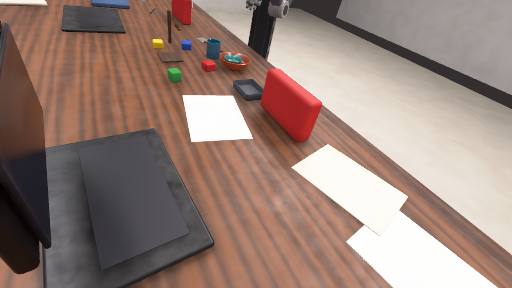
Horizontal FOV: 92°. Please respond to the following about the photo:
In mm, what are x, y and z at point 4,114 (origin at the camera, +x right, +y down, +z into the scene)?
(-290, -34, 288)

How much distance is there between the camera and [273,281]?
0.491 metres

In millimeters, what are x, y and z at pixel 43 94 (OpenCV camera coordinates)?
(-687, -160, 808)

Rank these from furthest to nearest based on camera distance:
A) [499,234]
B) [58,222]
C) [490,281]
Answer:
[499,234] → [490,281] → [58,222]

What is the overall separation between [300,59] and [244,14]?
7.900 feet

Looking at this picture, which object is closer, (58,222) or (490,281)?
(58,222)

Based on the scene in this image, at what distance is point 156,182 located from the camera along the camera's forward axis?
593mm

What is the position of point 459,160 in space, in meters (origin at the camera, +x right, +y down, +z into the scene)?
(1.979, 0.160, 2.431)

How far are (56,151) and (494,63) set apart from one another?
6.482 m

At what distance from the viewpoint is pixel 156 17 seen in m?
1.652

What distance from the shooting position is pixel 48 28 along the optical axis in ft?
3.956

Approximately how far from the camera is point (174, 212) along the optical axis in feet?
1.773

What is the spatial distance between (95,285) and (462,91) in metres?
5.328

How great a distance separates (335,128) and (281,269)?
62.4cm

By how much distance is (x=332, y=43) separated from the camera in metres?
4.949

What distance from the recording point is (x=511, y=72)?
14.562 ft

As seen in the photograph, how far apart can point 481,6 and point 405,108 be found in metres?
3.406

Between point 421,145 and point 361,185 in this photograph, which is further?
point 421,145

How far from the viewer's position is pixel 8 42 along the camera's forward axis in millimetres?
397

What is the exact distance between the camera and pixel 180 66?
115.2cm

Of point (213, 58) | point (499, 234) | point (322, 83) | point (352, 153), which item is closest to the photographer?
point (352, 153)

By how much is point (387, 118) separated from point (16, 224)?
3.138 meters
